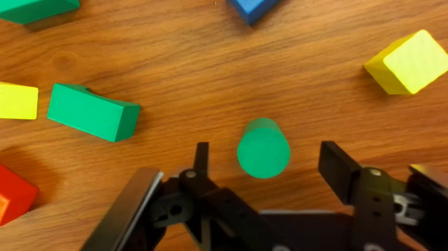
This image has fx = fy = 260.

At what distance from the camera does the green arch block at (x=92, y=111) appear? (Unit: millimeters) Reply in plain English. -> Approximately 193 mm.
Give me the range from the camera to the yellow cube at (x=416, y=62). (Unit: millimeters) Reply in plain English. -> Approximately 158 mm.
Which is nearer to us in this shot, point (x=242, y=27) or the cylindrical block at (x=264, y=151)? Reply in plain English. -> Should be the cylindrical block at (x=264, y=151).
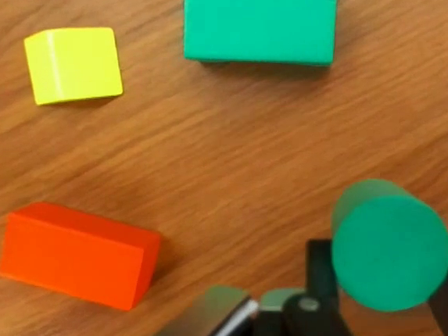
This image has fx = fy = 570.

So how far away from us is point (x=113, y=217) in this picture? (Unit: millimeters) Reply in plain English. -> The camera is 279 mm from point (x=113, y=217).
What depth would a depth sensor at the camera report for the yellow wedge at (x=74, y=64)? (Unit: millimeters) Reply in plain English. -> 257 mm, roughly.
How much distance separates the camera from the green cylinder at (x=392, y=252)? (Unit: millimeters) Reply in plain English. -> That's 142 mm.
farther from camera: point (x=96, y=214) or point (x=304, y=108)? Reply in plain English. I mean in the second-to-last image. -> I think point (x=96, y=214).
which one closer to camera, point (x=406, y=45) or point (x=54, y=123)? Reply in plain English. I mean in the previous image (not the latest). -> Point (x=406, y=45), by the look of it.
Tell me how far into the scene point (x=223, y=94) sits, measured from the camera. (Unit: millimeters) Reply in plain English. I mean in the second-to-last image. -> Somewhere near 209 mm.
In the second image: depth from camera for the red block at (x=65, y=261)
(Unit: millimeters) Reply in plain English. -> Approximately 250 mm.
